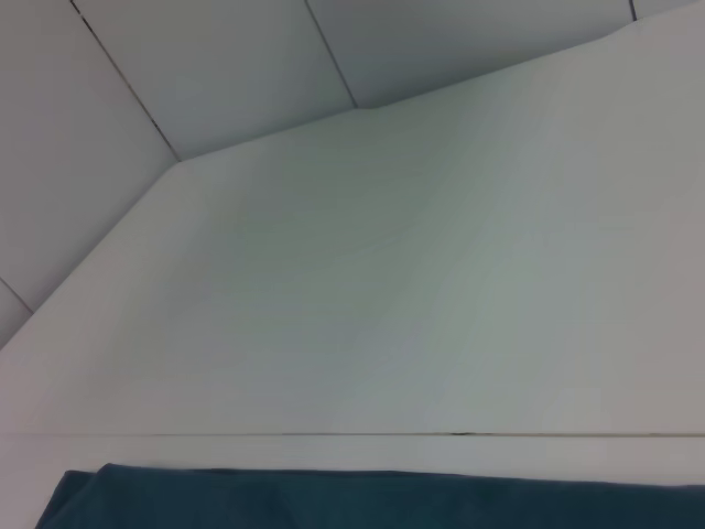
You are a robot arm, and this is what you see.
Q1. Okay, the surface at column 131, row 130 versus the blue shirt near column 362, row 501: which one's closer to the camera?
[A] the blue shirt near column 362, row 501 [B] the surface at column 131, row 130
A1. A

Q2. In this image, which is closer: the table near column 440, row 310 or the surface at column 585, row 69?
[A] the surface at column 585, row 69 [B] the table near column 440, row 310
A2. B

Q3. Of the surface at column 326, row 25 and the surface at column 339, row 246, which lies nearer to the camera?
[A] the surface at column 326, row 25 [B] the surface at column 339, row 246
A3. B

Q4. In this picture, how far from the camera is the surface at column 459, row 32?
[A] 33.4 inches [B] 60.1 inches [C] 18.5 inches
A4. A

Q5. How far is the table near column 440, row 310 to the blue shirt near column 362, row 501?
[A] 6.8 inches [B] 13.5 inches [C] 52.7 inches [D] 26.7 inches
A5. A

